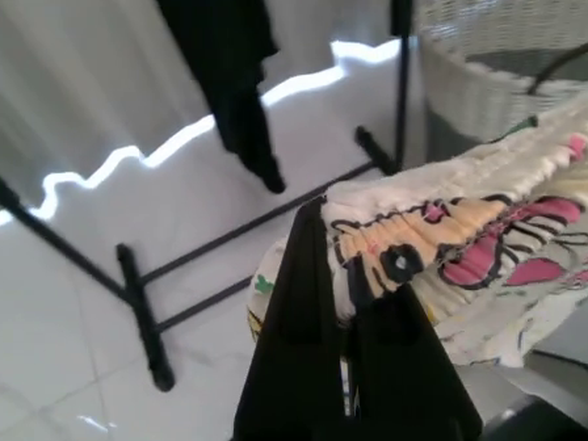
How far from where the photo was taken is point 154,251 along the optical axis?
1092 millimetres

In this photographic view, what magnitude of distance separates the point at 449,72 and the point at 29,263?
1080 mm

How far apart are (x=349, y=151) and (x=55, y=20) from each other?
742 mm

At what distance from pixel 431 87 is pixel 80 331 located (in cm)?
92.2

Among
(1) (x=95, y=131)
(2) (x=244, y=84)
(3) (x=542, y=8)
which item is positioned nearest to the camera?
(2) (x=244, y=84)

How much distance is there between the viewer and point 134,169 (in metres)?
1.17

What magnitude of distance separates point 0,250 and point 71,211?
195 millimetres

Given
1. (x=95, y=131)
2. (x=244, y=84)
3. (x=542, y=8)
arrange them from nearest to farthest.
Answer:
(x=244, y=84)
(x=542, y=8)
(x=95, y=131)

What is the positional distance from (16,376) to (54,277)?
0.24m

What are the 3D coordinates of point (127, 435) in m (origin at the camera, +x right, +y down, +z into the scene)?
(-0.336, 0.435, 0.858)

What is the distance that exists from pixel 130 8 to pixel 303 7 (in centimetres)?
41.2

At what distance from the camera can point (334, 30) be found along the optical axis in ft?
3.77

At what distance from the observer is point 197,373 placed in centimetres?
91.1

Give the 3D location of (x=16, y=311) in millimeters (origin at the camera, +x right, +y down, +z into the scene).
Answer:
(-680, 224, 1040)

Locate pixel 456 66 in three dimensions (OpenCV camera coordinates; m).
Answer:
(0.251, -0.239, 0.667)

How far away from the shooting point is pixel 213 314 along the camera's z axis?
980mm

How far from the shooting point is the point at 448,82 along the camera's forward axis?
0.71 meters

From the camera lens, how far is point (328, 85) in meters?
1.27

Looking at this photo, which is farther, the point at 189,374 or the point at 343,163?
the point at 343,163

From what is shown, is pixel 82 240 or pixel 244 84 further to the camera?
pixel 82 240

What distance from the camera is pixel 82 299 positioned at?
1.04m

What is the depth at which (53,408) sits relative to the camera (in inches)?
35.66

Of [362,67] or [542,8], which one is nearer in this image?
[542,8]
